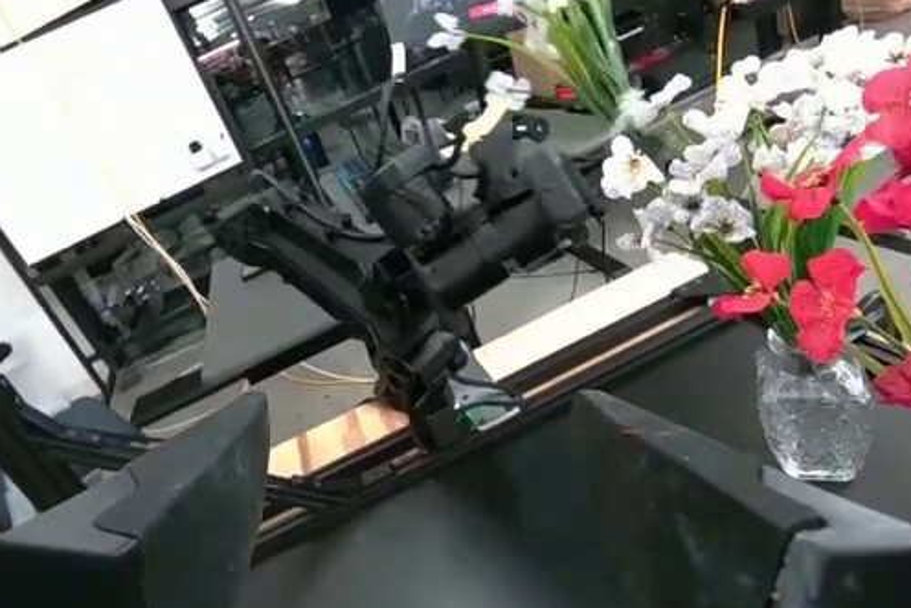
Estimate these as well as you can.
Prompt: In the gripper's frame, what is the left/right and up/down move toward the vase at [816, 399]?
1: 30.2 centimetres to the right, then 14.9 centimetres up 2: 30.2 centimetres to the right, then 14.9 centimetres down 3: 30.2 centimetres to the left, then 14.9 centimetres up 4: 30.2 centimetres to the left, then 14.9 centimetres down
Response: 2

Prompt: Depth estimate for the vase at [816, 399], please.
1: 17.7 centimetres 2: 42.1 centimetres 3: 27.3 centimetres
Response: 2

